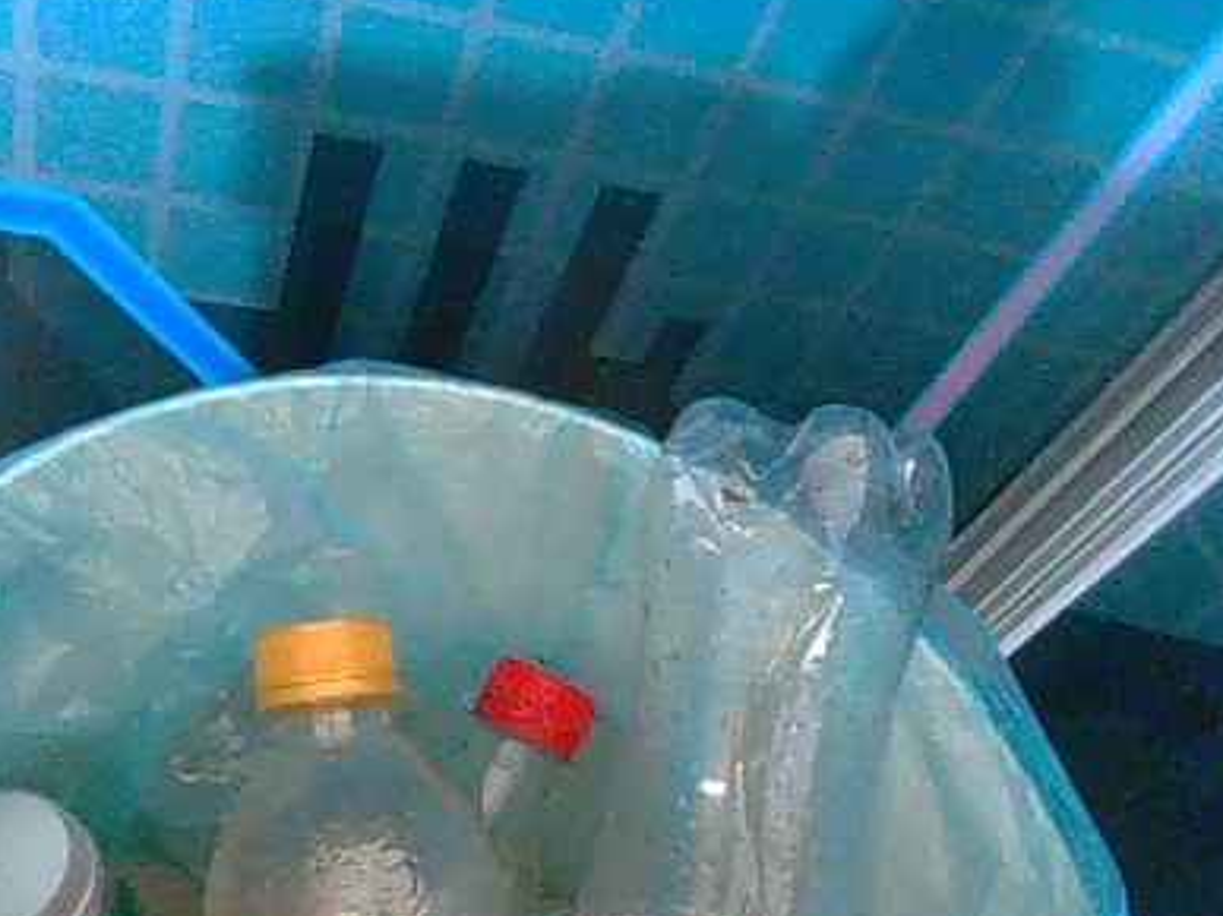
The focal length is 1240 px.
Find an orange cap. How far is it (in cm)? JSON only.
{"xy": [327, 658], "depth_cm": 25.7}
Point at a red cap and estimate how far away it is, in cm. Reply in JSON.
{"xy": [538, 705], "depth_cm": 32.2}
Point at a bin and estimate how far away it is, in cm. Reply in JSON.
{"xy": [39, 633], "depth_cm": 24.9}
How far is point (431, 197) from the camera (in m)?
0.363
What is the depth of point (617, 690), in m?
0.340
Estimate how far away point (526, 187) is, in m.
0.363
